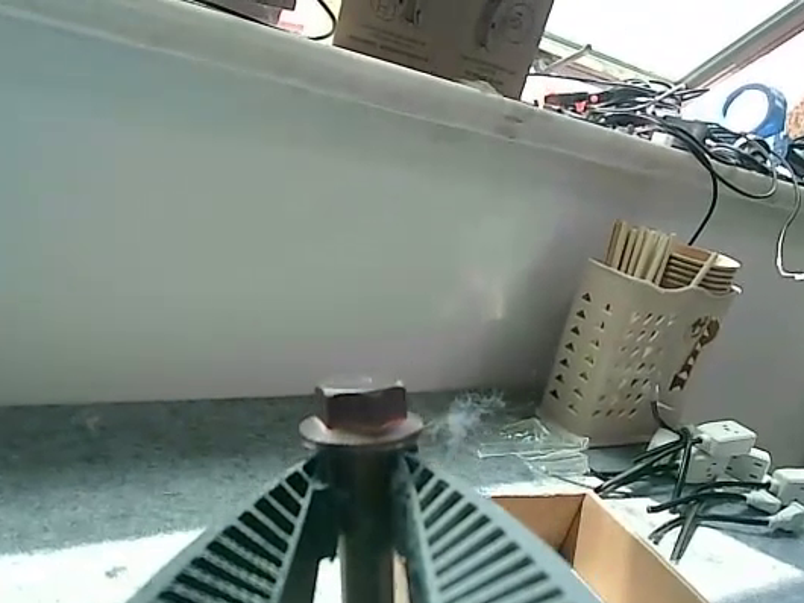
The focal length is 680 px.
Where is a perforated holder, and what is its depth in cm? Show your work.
Location: (636, 334)
Opposite edges: (608, 443), (658, 289)
Span in pixels = √((658 − 608)² + (443 − 289)²) = 162 px
Actual span ≈ 14.7 cm
Distance from the camera = focal length × actual span / span in pixels = 680 × 14.7 / 162 = 61.7 cm
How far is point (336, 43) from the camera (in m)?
0.485
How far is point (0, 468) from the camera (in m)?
0.395
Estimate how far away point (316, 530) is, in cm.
11.4
